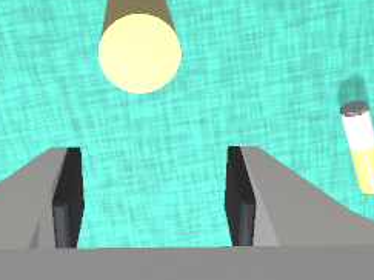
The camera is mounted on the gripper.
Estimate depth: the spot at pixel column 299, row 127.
29.5 cm.

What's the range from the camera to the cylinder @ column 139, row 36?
17.9 cm.

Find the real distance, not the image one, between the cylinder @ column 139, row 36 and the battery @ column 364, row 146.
15.6 cm.

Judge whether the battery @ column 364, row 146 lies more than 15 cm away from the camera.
Yes.

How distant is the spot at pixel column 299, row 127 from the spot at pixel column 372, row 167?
4.3 cm.

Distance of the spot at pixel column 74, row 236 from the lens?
8.8 cm.

